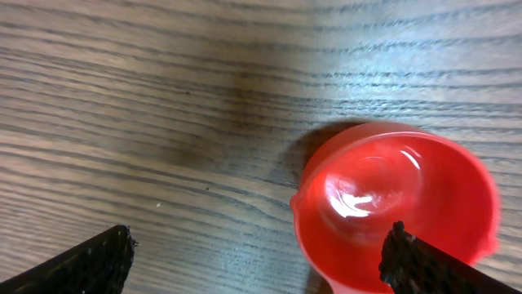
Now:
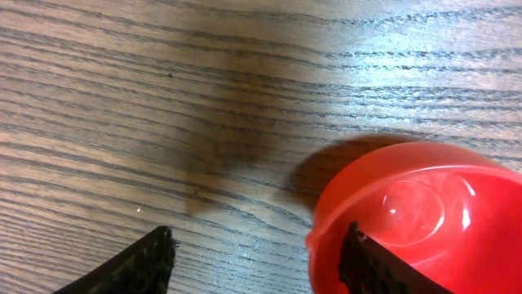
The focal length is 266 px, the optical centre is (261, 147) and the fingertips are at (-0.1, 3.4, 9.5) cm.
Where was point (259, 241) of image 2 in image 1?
[260, 230]
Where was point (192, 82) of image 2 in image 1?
[205, 98]
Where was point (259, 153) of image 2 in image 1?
[260, 155]
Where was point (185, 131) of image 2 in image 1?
[199, 138]
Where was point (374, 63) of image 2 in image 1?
[350, 81]
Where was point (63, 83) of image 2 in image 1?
[99, 100]
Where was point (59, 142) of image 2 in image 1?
[92, 148]
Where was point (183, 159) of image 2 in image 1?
[197, 161]
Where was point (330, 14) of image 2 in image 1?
[314, 44]
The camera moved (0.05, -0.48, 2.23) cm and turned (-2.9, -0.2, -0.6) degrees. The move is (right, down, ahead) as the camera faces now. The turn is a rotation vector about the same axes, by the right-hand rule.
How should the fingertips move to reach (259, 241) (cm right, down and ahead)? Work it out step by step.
In image 1: (260, 230)
Lens distortion: small
Without the rotation = (260, 230) rotated by (2.9, 0.2, 0.6) degrees = (260, 215)
Parallax in y = 215 − 241 = -26 px
Pixels from centre = 215 − 147 = 68 px
Depth = (focal length × move down − pixels from centre × move ahead) ÷ parallax = (266 × (-0.48) − 68 × 2.23) ÷ (-26) = (-127.68 − 151.64) ÷ (-26) = -279.32 ÷ (-26) = 10.7 cm
Right of the camera = (x − centre x) × depth ÷ focal length = (259 − 261) × 10.7 ÷ 266 = -0.1 cm
Down from the camera = (y − centre y) × depth ÷ focal length = (241 − 147) × 10.7 ÷ 266 = 3.8 cm
Offset = (right, down, depth) − fingertips = (-0.1, 3.8, 10.7) − (-0.1, 3.4, 9.5) = (0.0, 0.4, 1.2) cm
If I closed now, would that point be between the fingertips? maybe
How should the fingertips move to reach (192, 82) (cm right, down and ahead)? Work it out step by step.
In image 1: (205, 98)
Lens distortion: small
Without the rotation = (205, 98) rotated by (2.9, 0.2, 0.6) degrees = (206, 83)
Parallax in x = 206 − 192 = 14 px
Pixels from centre = 206 − 261 = -55 px
Depth = (focal length × move right − pixels from centre × move ahead) ÷ parallax = (266 × 0.05 − (-55) × 2.23) ÷ 14 = (13.3 − (-122.65)) ÷ 14 = 135.95 ÷ 14 = 9.7 cm
Right of the camera = (x − centre x) × depth ÷ focal length = (192 − 261) × 9.7 ÷ 266 = -2.5 cm
Down from the camera = (y − centre y) × depth ÷ focal length = (82 − 147) × 9.7 ÷ 266 = -2.4 cm
Offset = (right, down, depth) − fingertips = (-2.5, -2.4, 9.7) − (-0.1, 3.4, 9.5) = (-2.4, -5.8, 0.2) cm
If I closed now, would that point be between the fingertips? no
